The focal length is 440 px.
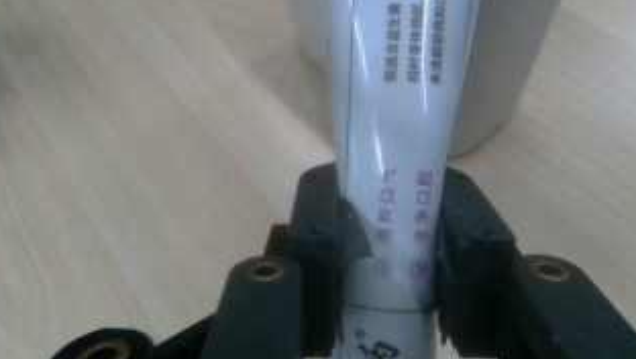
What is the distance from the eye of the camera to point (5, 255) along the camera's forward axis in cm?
25.0

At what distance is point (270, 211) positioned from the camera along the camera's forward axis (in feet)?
0.784

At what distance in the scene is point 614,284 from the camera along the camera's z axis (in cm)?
19.5

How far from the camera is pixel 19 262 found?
24.7 centimetres

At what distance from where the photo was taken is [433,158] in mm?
83

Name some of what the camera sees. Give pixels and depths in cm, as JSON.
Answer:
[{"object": "tube", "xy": [402, 119], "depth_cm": 8.2}, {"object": "grey holder", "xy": [508, 47], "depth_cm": 18.1}]

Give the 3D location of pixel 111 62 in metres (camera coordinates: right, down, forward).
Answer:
(-0.143, -0.081, 0.311)

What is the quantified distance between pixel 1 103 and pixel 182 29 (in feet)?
0.427

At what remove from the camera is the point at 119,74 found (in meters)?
0.304

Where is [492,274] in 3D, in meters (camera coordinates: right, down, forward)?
(0.029, 0.016, 0.073)

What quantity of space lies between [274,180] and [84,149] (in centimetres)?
12.4

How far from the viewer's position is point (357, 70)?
84mm

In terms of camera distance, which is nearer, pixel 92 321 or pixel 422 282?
pixel 422 282

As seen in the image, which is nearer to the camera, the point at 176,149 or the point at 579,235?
the point at 579,235

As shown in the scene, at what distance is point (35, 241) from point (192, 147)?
0.098 metres

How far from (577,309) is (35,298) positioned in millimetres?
256

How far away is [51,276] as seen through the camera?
9.45 inches

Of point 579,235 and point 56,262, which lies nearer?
point 579,235
